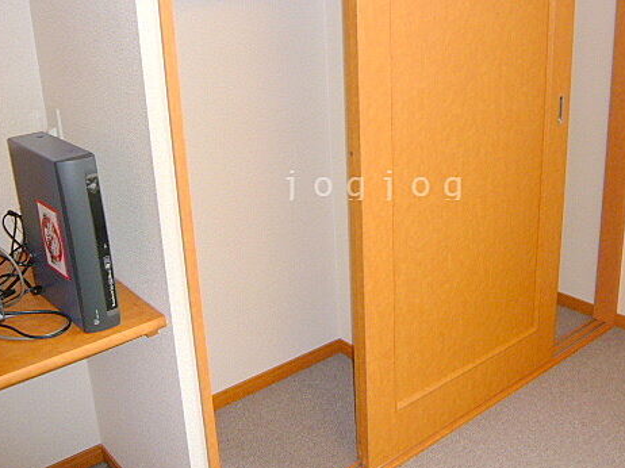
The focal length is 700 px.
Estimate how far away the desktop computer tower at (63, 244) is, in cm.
150.3
